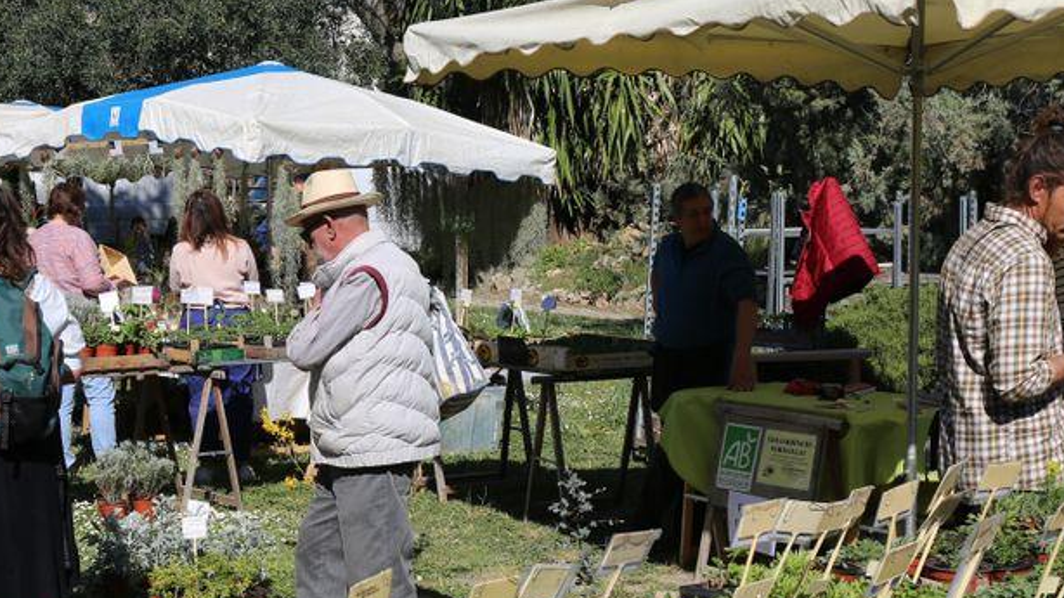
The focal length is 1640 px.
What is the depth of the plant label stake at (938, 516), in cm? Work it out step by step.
Edges: (964, 473), (911, 578)
Actual size ≈ 29.4 cm
Size in the image = √((964 − 911)² + (578 − 473)²) = 118 px
Depth = focal length × actual size / size in the image = 1640 × 29.4 / 118 = 408.6 cm
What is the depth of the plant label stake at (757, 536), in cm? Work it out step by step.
Edges: (761, 499), (741, 584)
Actual size ≈ 20.3 cm
Size in the image = √((761 − 741)² + (584 − 499)²) = 87 px
Depth = focal length × actual size / size in the image = 1640 × 20.3 / 87 = 382.7 cm
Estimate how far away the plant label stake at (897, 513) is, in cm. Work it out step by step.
Edges: (895, 485), (889, 548)
Actual size ≈ 15.0 cm
Size in the image = √((895 − 889)² + (548 − 485)²) = 63 px
Depth = focal length × actual size / size in the image = 1640 × 15.0 / 63 = 390.5 cm
